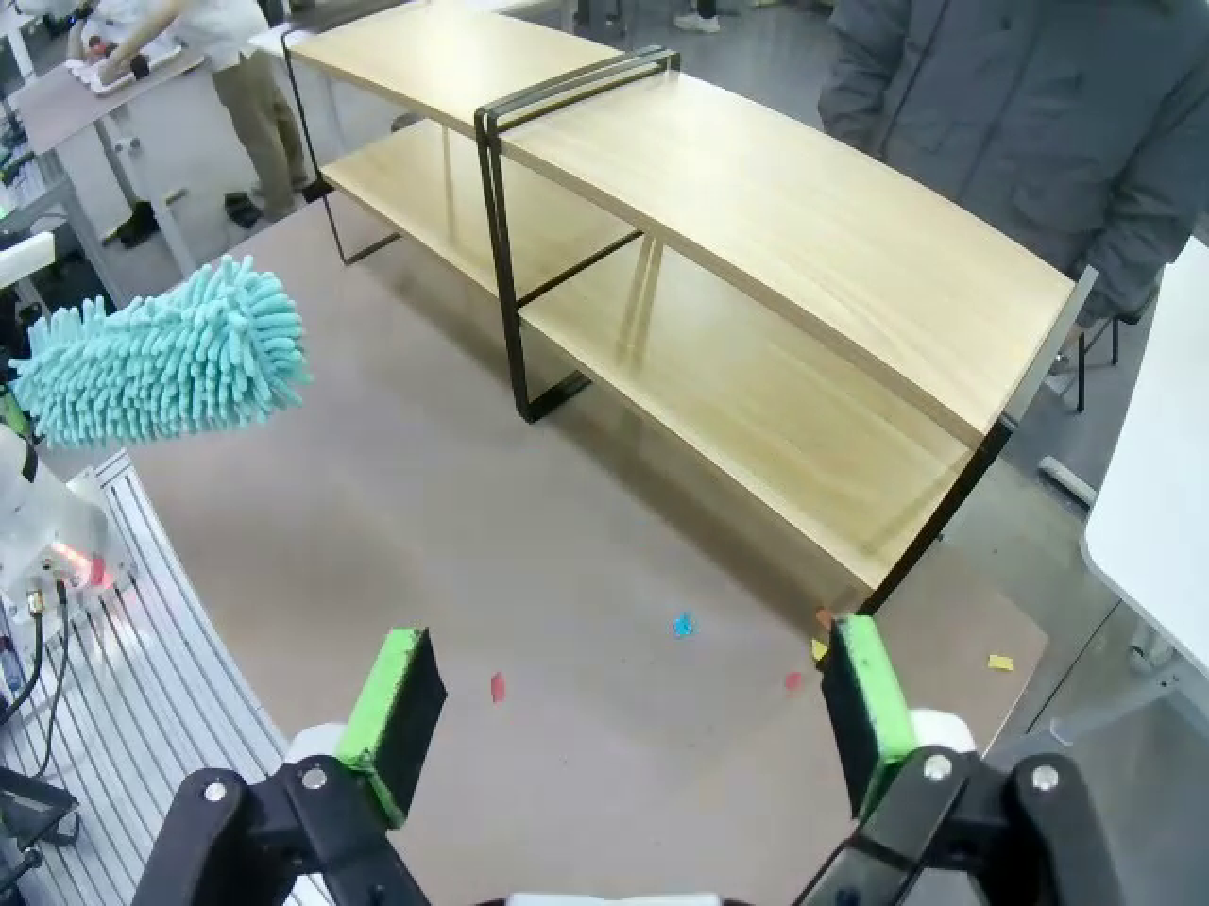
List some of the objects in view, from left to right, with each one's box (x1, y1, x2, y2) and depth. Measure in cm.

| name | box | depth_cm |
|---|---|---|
| teal microfiber duster | [9, 257, 310, 445] | 38.9 |
| wooden shelf | [291, 2, 620, 136] | 56.1 |
| wooden shelf | [321, 121, 631, 294] | 75.2 |
| wooden shelf | [502, 74, 1073, 444] | 37.3 |
| wooden shelf | [521, 240, 969, 591] | 52.1 |
| white table | [1047, 238, 1209, 746] | 66.4 |

